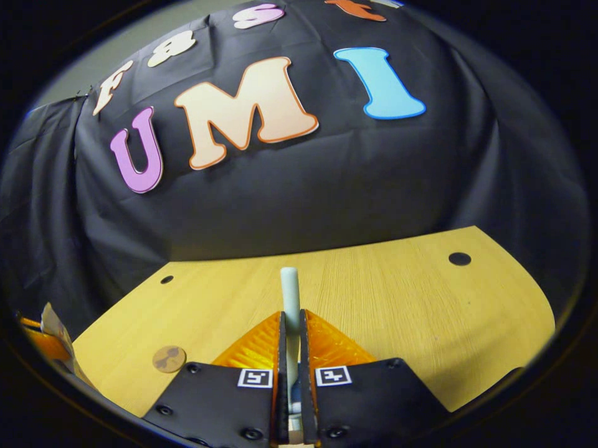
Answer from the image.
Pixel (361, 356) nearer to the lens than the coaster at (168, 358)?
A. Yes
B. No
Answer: A. Yes
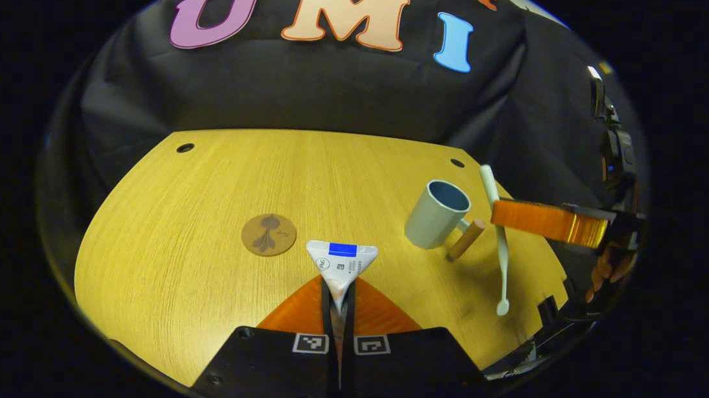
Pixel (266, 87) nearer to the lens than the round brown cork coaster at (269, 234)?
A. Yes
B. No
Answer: B. No
